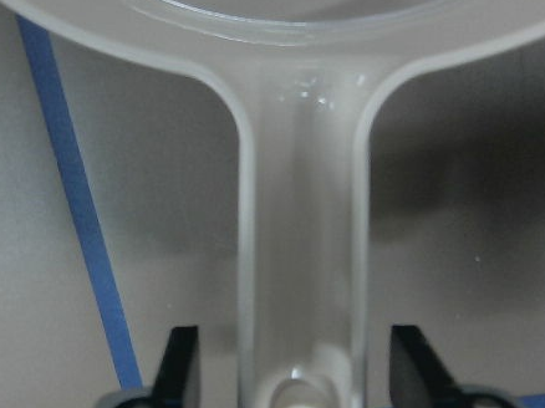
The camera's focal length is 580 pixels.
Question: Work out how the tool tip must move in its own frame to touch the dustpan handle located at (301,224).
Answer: right: 0.1 cm / up: 3.2 cm / forward: 1.4 cm

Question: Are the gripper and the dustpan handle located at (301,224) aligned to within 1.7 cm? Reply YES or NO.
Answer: NO

